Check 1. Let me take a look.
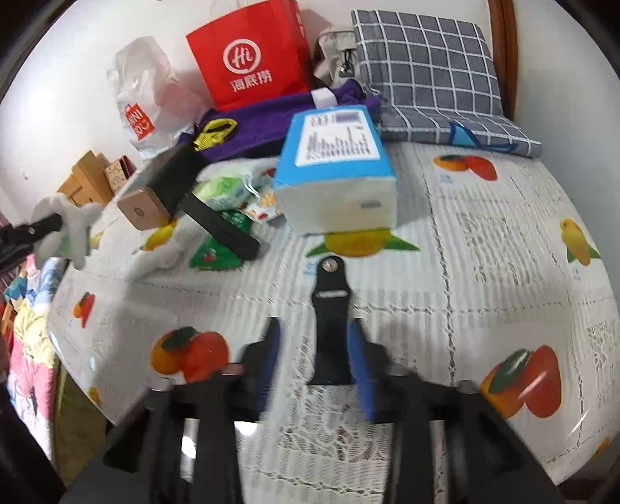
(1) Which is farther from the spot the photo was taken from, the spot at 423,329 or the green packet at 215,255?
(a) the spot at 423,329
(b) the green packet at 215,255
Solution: b
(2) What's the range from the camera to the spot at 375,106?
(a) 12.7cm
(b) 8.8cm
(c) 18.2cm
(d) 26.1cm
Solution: d
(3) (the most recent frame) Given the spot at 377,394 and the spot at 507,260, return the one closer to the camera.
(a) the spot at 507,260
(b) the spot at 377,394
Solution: b
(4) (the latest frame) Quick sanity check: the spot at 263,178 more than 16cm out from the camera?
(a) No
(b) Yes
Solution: b
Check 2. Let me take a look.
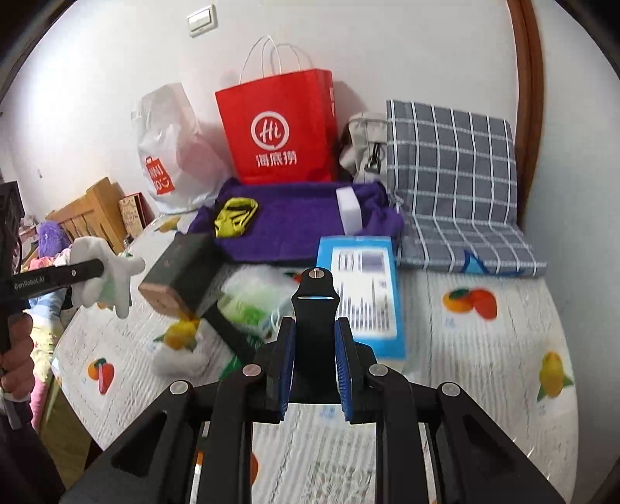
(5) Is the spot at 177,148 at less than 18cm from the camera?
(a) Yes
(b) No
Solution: b
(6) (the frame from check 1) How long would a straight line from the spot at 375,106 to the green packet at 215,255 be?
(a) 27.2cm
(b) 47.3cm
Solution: a
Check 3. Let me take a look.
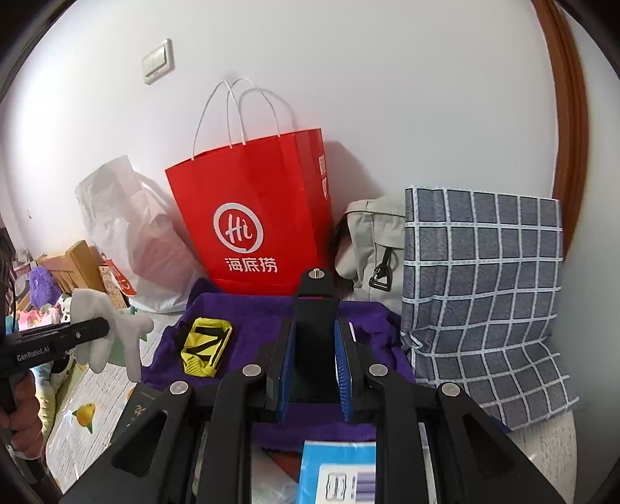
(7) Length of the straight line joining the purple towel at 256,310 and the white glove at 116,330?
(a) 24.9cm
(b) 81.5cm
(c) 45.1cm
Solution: a
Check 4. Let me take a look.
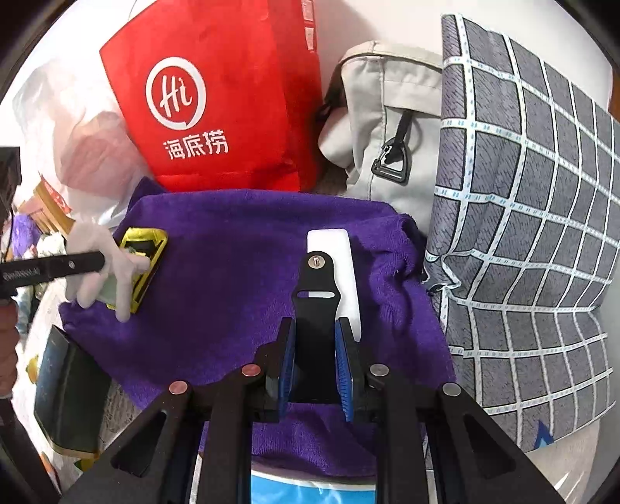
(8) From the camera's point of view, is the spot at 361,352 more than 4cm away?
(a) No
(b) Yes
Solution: b
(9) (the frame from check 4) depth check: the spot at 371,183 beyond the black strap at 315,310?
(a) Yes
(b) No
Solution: a
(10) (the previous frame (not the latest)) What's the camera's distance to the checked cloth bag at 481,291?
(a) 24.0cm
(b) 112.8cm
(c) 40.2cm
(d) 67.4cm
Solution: a
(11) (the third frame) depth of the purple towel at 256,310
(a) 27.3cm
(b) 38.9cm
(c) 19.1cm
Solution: b
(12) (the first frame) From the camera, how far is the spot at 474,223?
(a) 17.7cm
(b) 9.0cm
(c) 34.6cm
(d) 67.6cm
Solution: a
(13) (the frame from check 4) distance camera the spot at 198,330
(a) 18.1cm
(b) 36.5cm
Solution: a
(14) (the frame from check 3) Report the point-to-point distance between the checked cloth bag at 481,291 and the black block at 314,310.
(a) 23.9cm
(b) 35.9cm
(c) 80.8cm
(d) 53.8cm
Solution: a
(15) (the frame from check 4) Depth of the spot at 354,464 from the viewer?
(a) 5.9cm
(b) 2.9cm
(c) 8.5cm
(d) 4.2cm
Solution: c
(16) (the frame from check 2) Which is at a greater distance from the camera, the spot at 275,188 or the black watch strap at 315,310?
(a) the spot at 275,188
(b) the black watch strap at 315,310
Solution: a
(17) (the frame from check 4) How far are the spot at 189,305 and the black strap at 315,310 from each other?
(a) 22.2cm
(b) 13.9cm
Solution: b
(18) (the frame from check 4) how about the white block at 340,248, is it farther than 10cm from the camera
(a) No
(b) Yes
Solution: b
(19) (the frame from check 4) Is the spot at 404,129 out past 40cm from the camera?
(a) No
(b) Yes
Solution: a
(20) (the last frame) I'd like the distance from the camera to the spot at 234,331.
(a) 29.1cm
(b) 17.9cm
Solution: b
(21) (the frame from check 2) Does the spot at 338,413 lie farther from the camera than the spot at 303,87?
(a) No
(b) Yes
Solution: a
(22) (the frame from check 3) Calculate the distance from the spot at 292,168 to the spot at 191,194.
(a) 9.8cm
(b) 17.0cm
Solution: b
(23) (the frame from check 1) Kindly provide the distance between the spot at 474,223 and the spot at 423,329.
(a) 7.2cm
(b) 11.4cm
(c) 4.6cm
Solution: b
